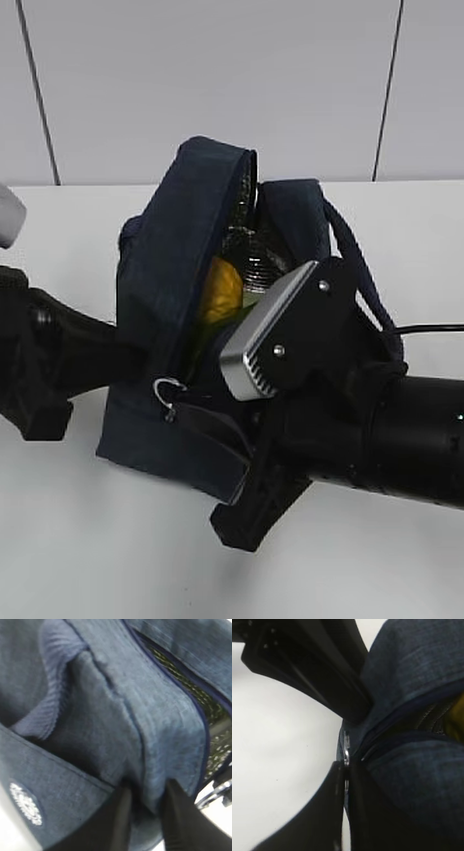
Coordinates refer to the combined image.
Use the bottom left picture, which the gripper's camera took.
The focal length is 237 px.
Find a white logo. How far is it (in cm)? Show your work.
Location: (24, 802)
Edge pixels: (12, 783), (40, 824)
Apparent size = √((40 − 12)² + (824 − 783)²) = 50 px
Real size ≈ 3.4 cm
Distance from the camera = focal length × real size / apparent size = 237 × 3.4 / 50 = 16.1 cm
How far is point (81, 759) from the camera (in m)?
0.12
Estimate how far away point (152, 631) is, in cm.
18.3
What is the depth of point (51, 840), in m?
0.17
